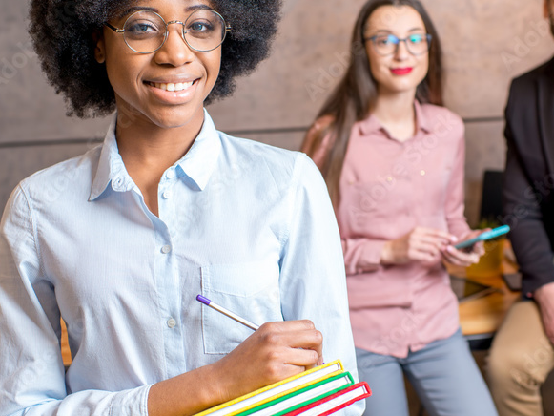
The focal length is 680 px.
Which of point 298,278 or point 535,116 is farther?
point 535,116

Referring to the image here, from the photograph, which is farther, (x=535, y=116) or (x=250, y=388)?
(x=535, y=116)

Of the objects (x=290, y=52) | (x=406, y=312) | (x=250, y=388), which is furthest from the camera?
(x=290, y=52)

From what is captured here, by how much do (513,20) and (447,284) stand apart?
166cm

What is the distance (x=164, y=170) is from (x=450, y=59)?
7.73 feet

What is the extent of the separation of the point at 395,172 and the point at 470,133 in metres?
1.36

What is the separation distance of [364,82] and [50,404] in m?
1.44

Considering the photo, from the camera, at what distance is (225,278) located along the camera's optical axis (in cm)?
111

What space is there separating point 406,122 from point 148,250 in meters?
1.29

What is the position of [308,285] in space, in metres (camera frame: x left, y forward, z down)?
(-0.05, 1.15, 0.13)

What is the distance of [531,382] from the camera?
6.82 ft

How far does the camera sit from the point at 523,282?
2.24m

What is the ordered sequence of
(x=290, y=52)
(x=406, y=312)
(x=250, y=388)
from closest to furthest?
(x=250, y=388) < (x=406, y=312) < (x=290, y=52)

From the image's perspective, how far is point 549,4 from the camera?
7.30ft

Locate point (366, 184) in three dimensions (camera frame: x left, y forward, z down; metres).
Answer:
(-0.28, 2.11, -0.07)

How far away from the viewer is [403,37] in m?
2.06

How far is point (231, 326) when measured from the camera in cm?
113

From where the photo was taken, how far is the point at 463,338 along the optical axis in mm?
2119

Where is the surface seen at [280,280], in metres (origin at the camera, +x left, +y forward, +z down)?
(-0.01, 1.17, 0.13)

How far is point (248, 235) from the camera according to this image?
113cm

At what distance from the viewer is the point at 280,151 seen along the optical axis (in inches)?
47.1

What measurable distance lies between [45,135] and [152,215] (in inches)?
96.7

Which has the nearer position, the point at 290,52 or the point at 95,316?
the point at 95,316
